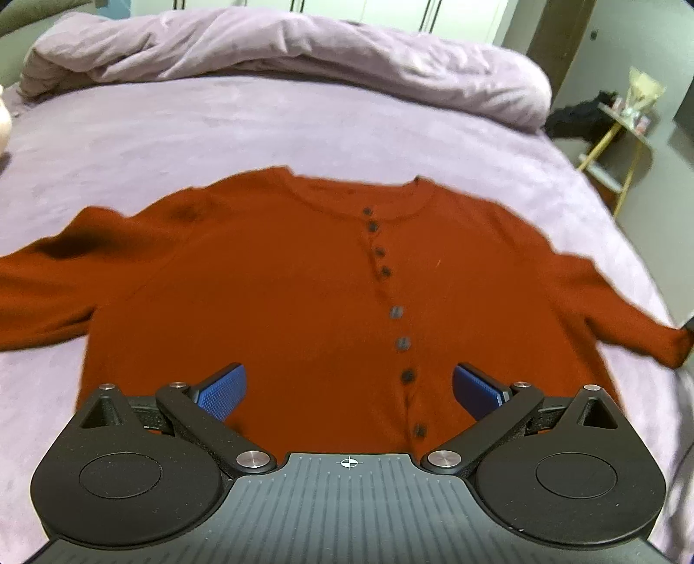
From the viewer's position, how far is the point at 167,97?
0.504m

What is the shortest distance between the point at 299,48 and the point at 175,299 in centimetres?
66.3

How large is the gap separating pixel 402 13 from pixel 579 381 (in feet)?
6.788

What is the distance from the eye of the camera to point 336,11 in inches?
55.09

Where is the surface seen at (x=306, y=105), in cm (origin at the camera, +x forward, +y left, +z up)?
(53.6, 7.6, 34.1)

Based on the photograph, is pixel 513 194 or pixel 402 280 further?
pixel 513 194

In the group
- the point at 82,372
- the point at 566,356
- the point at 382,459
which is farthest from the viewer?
the point at 566,356

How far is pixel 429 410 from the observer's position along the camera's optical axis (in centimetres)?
20.9

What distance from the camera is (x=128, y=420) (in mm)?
66

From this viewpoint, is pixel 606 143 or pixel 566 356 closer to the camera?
pixel 566 356

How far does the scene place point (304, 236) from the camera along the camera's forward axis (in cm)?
30.1

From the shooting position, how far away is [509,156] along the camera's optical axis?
1.850 feet

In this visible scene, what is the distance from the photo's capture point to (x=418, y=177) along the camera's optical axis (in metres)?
0.405

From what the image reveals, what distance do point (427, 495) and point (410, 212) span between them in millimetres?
334

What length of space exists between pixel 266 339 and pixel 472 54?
939 mm

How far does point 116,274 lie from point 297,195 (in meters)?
0.204

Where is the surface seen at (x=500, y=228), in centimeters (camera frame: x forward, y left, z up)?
(36.9, -19.2, 7.4)

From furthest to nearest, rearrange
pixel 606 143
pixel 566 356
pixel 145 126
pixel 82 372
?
pixel 606 143 > pixel 145 126 > pixel 566 356 > pixel 82 372

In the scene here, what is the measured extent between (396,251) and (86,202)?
370mm

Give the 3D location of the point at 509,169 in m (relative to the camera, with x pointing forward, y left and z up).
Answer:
(0.519, -0.301, 0.218)

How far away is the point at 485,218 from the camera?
0.379m

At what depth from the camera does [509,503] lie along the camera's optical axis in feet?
0.144

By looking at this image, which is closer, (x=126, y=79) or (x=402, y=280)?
(x=402, y=280)
